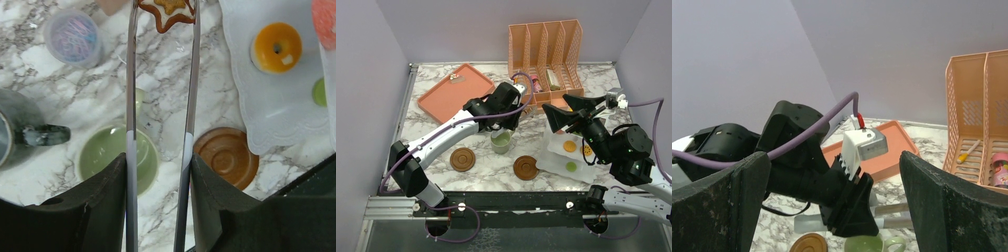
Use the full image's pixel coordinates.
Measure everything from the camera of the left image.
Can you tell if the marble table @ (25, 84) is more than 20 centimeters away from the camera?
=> Yes.
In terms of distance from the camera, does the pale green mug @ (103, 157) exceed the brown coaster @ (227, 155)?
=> No.
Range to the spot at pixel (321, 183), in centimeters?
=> 38.0 centimeters.
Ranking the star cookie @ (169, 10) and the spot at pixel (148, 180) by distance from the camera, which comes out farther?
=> The spot at pixel (148, 180).
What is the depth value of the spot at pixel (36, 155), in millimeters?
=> 316 millimeters.
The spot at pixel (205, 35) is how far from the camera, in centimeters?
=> 31.9 centimeters.
